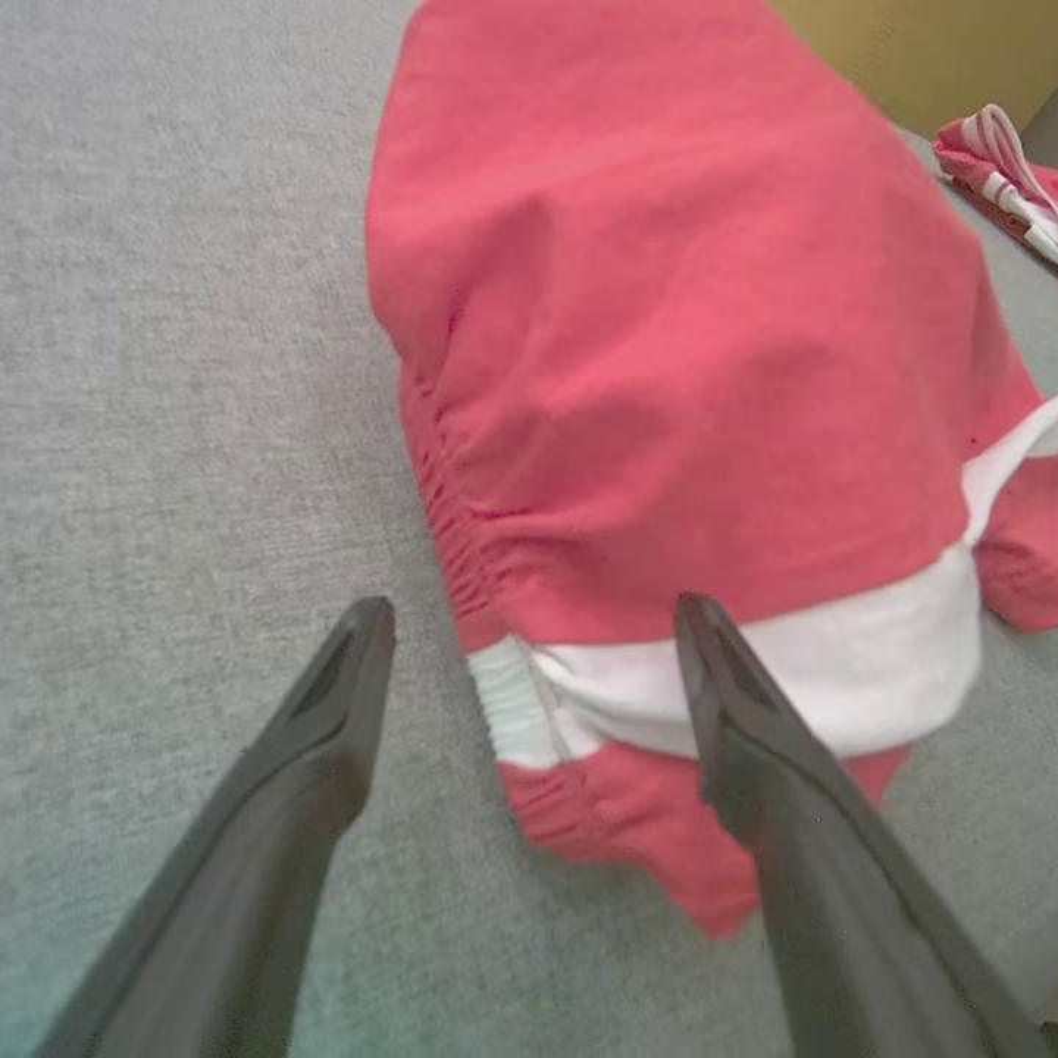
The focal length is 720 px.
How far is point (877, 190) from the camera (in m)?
0.11
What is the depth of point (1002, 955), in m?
0.16
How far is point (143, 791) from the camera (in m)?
0.10
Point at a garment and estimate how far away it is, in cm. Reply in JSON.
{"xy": [675, 322], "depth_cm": 10.5}
